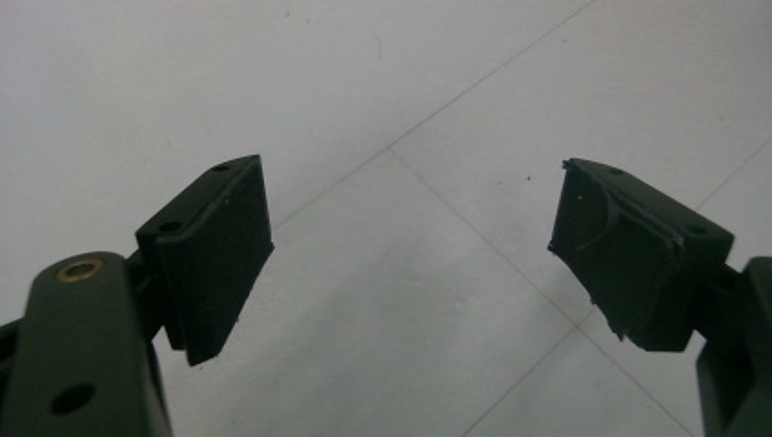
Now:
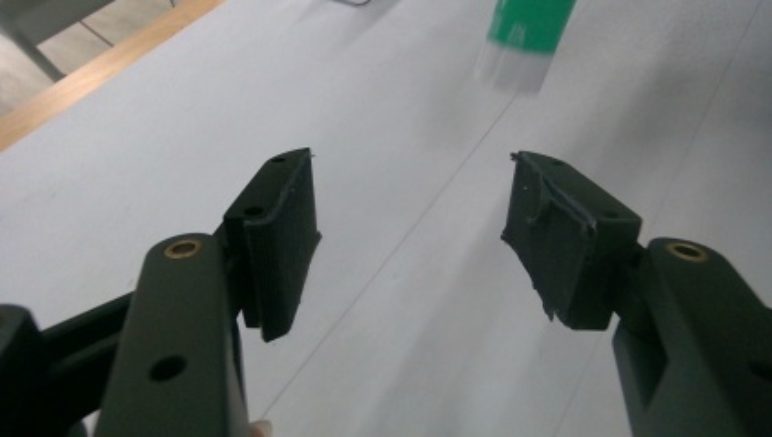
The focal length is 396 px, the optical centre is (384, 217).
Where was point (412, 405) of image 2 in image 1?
[569, 140]
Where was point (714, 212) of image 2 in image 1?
out of view
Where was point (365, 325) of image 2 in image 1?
[524, 74]
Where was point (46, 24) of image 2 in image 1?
out of view
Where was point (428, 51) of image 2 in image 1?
out of view
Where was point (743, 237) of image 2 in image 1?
out of view
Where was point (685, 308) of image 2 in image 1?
on the gripper
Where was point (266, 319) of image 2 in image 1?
on the gripper
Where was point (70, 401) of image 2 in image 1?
on the gripper
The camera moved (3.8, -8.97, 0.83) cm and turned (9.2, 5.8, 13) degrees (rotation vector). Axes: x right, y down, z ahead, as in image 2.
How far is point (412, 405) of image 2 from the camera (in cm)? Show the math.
In image 1: (569, 140)
Lens distortion: small
Corrected for the turn = (569, 140) rotated by (-9.2, -5.8, -13) degrees = (505, 173)
Disparity in y = 173 - 405 = -232 px
Pixels from centre = 173 - 217 = -44 px
Depth = (focal length * move down - pixels from centre * move ahead) / disparity = (396 * (-8.97) - (-44) * 0.83) / (-232) = (-3552.12 - (-36.52)) / (-232) = -3515.6 / (-232) = 15.2 cm
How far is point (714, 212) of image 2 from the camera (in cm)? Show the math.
In image 1: out of view, so can't triangulate
Depth by eye: about 17.4 cm
